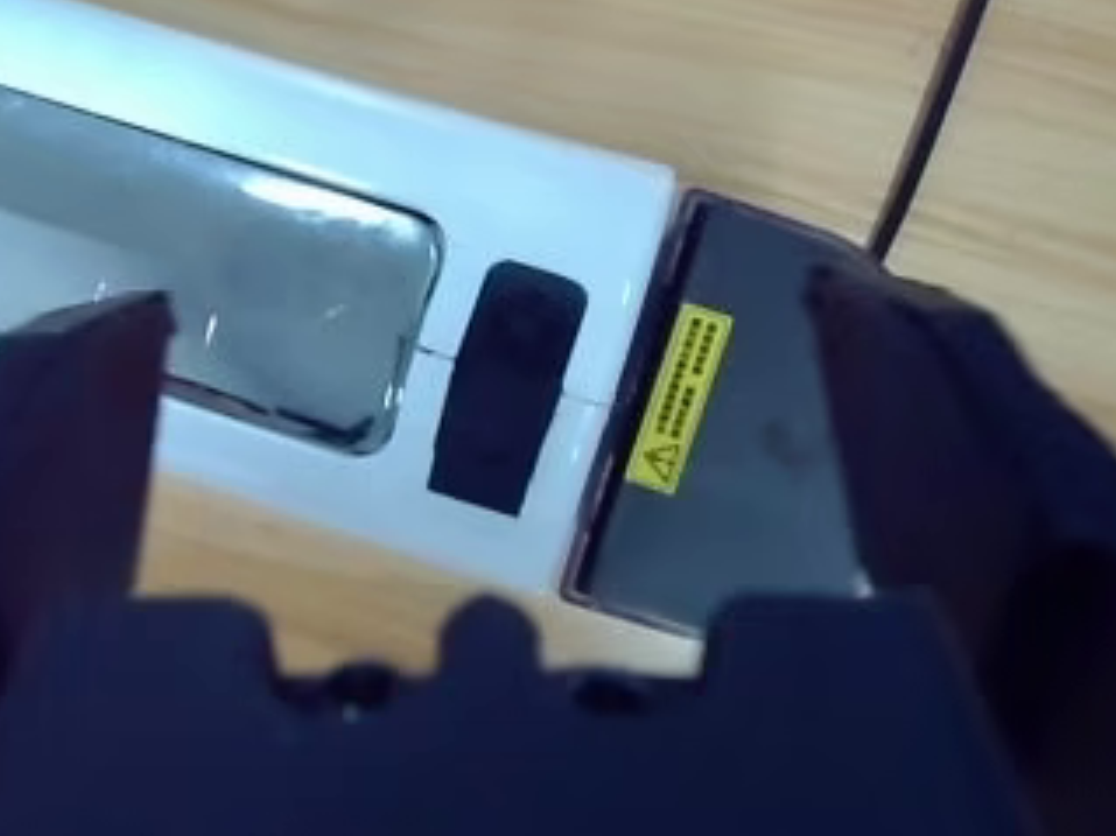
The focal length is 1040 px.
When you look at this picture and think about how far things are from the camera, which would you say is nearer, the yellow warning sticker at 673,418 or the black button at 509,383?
the black button

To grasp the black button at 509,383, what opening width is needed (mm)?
~21 mm

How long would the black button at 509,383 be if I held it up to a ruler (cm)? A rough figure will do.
~5 cm

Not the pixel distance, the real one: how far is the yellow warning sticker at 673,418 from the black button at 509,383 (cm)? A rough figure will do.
~7 cm

